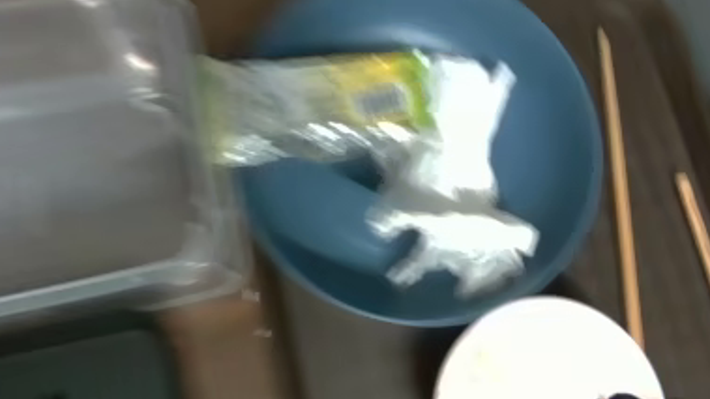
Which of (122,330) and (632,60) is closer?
(122,330)

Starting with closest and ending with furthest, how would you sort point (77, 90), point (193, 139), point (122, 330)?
point (193, 139), point (122, 330), point (77, 90)

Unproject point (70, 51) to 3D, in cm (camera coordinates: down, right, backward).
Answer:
(-7.3, -14.1, -29.8)

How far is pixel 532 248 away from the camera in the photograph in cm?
34.3

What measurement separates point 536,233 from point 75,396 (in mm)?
269

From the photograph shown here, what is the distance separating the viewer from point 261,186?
1.048 ft

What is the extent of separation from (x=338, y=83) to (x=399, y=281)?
0.11m

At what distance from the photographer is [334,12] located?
34.6 cm

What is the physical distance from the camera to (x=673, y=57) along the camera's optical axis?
412 millimetres

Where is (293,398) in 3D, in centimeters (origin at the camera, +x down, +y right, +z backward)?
(10.9, -3.4, -33.2)

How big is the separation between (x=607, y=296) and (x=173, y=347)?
25.6 centimetres

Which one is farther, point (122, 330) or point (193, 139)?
point (122, 330)

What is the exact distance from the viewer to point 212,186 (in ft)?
0.84

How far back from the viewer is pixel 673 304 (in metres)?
0.37

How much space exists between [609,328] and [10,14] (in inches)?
12.82

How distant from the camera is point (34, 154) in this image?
34.4cm

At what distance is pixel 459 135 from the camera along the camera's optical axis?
0.35 metres

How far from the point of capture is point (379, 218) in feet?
1.00

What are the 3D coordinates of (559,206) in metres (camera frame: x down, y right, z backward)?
(0.004, 0.116, -0.350)

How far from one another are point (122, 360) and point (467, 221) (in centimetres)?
19.9

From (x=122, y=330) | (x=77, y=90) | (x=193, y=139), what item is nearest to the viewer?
(x=193, y=139)

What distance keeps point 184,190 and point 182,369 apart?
0.10 meters

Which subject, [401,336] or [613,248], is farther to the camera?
[613,248]
